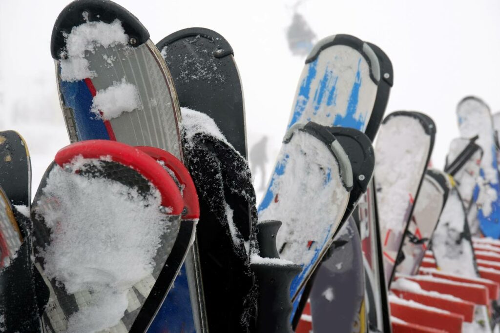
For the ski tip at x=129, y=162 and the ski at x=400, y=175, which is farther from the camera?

The ski.

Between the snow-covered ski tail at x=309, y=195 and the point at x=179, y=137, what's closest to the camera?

The point at x=179, y=137.

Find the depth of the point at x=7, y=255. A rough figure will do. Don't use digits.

Forty-seven centimetres.

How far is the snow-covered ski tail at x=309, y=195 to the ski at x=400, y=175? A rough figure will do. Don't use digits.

Forty centimetres.

